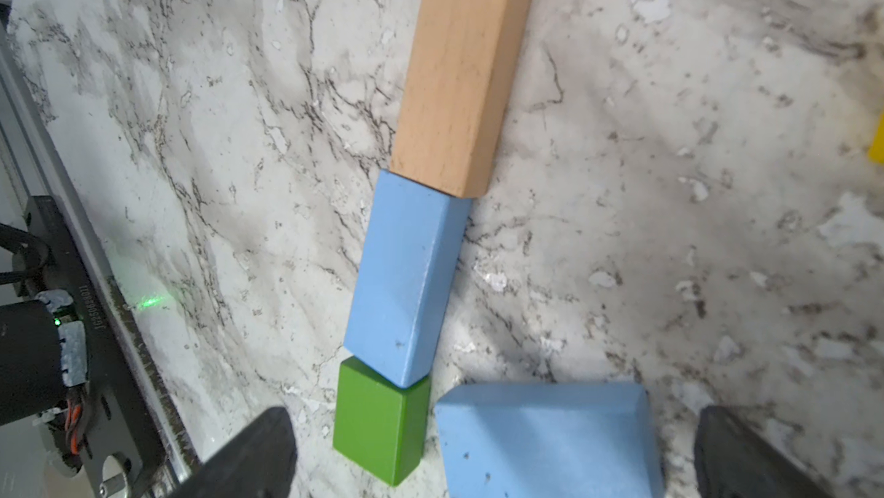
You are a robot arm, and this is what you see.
Operator: What is the two-direction offset between the gripper axis and the light blue block?
[A] 2.5 centimetres left / 0.8 centimetres up [B] 2.5 centimetres right / 0.8 centimetres up
Robot: A
Operator: fingertips to the tan bar, forward component along the gripper's pointing direction only?
[A] 6.2 centimetres [B] 1.4 centimetres [C] 2.3 centimetres [D] 3.8 centimetres
Robot: A
Operator: What's the lateral misalignment of the tan bar relative to the jaws?
Robot: 0.4 centimetres left.
Operator: Find: distance between gripper tips and the green cube.
[A] 5.8 centimetres [B] 1.2 centimetres [C] 2.7 centimetres [D] 0.6 centimetres
Robot: A
